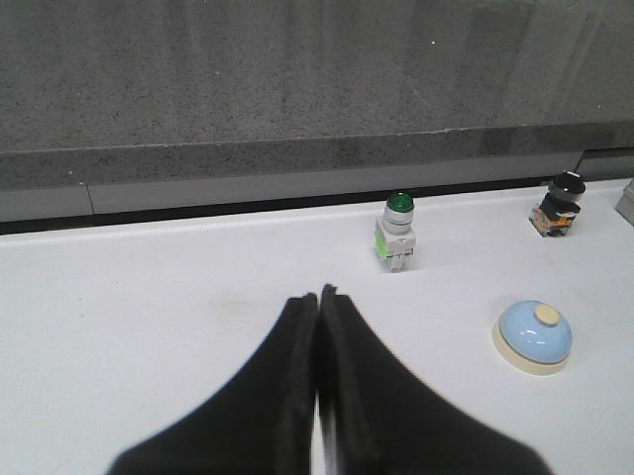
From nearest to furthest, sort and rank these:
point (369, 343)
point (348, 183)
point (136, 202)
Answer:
point (369, 343) < point (136, 202) < point (348, 183)

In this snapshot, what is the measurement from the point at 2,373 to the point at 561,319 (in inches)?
17.60

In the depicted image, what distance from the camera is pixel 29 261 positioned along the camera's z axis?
459mm

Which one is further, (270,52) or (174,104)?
(270,52)

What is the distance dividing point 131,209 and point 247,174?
12.6 cm

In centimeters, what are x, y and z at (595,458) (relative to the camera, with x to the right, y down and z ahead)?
(20.5, 17.9, 36.0)

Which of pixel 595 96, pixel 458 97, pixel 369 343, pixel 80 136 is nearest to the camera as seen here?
pixel 369 343

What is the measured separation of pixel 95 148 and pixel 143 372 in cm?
20.4

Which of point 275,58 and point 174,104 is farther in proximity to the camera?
point 275,58

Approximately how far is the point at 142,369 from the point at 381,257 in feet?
0.777

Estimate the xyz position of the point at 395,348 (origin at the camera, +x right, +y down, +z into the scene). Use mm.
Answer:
(67, 115, 419)

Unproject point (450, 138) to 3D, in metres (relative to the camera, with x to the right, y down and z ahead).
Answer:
(0.145, -0.085, 0.534)

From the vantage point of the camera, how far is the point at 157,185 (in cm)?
48.9

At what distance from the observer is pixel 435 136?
0.527 m

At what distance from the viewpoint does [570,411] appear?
1.274 ft

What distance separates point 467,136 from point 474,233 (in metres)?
0.109

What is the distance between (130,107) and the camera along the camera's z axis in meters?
0.507

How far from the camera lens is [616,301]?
19.12 inches

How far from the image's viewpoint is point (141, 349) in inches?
15.67

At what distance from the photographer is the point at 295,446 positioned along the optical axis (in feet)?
0.217

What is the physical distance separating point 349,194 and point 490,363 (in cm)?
23.5

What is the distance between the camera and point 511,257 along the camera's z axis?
52.1 cm

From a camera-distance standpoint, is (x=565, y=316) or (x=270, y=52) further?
(x=270, y=52)
